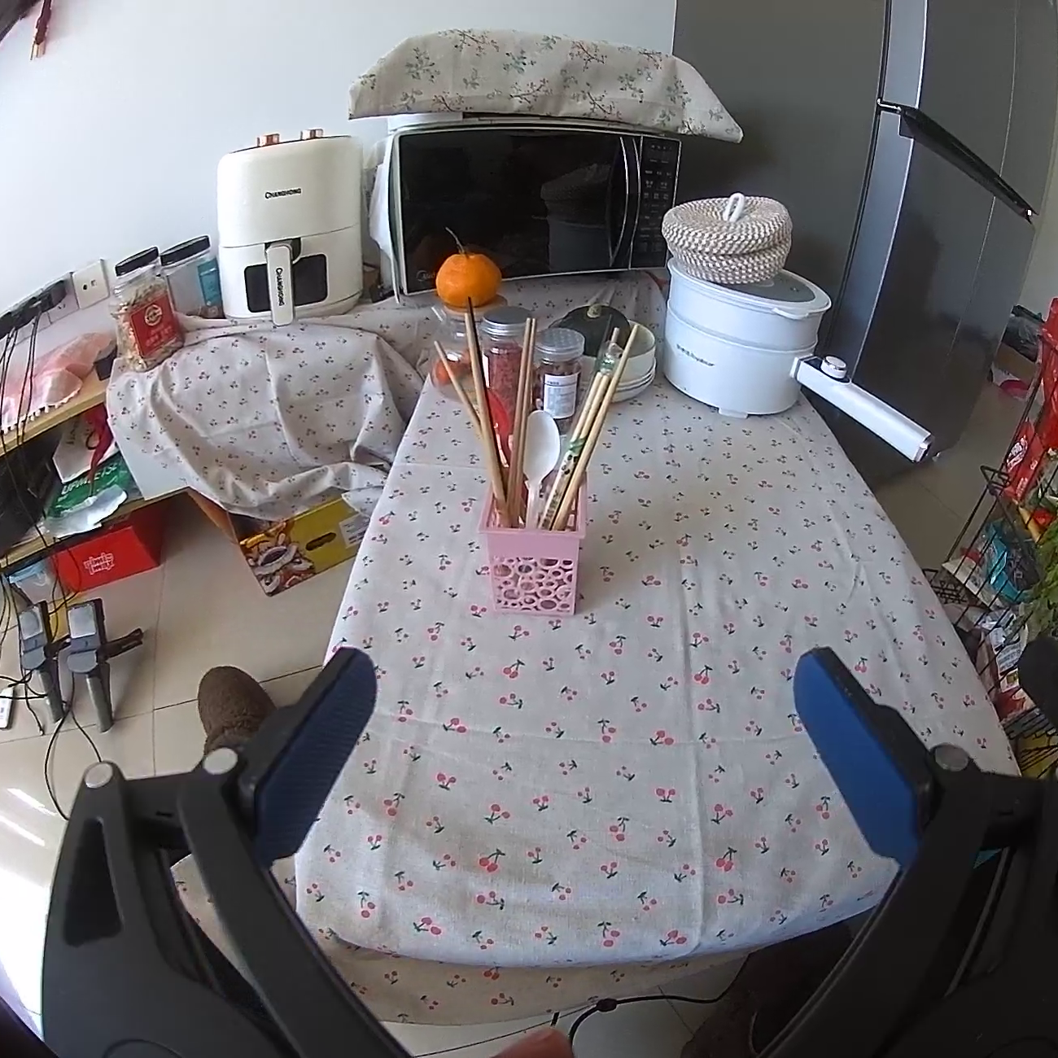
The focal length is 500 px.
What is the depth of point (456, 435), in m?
0.597
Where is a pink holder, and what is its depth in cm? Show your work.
Location: (530, 563)
Endpoints: (488, 553), (580, 548)
Size in pixels = √((580 − 488)² + (553 − 548)²) = 92 px
Actual size ≈ 6.9 cm
Distance = focal length × actual size / size in pixels = 500 × 6.9 / 92 = 37.5 cm
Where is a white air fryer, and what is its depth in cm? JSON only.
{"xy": [286, 200], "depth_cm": 49.8}
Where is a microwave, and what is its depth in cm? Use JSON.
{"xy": [548, 196], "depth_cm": 63.3}
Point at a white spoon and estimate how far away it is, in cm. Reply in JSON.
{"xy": [544, 435], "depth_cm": 38.6}
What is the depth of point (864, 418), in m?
0.547
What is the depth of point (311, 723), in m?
0.077
